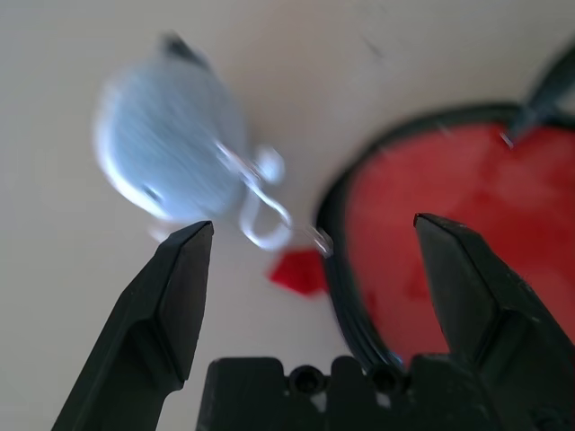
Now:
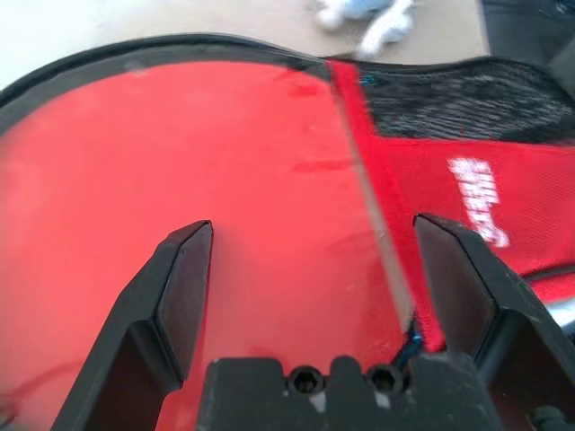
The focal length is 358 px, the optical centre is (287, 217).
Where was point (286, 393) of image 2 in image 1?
on the gripper
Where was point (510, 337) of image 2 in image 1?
on the gripper
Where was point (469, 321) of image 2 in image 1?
on the gripper
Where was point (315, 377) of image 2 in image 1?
on the gripper
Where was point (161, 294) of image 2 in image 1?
on the gripper
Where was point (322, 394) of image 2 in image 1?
on the gripper
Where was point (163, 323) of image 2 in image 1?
on the gripper
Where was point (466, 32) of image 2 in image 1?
out of view
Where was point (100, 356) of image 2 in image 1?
on the gripper
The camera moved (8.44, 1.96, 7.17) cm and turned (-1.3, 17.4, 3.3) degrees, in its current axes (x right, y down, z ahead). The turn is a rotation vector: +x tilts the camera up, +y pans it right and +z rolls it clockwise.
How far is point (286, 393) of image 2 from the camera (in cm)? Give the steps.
In image 1: it moves with the camera, so can't triangulate
Depth by eye: about 5.8 cm
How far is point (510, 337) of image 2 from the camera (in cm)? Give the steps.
In image 1: it moves with the camera, so can't triangulate
Depth by eye: about 7.4 cm
